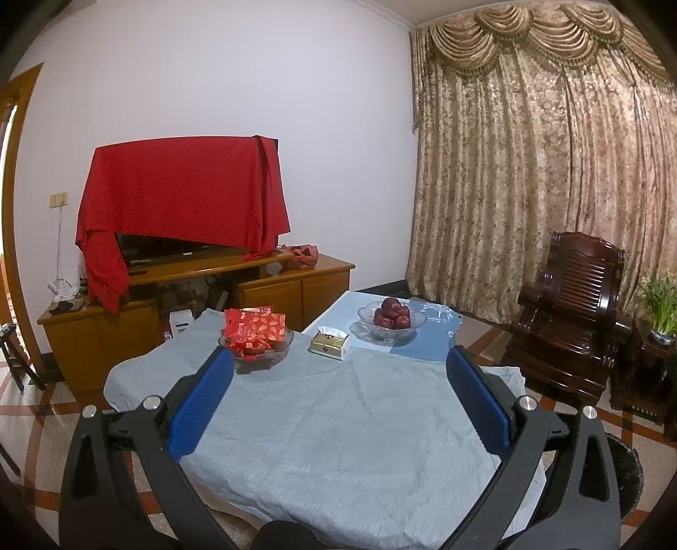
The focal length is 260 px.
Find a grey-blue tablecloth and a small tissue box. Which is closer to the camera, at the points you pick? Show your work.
Grey-blue tablecloth: pixel (339, 423), depth ≈ 57.8 cm
Small tissue box: pixel (330, 343), depth ≈ 86.3 cm
Compare the depths: 57.8 < 86.3
Closer to the camera: grey-blue tablecloth
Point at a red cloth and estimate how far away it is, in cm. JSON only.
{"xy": [182, 191], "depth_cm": 115.5}
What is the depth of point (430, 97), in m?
2.339
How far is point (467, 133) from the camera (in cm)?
213.9
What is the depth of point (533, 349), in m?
1.249
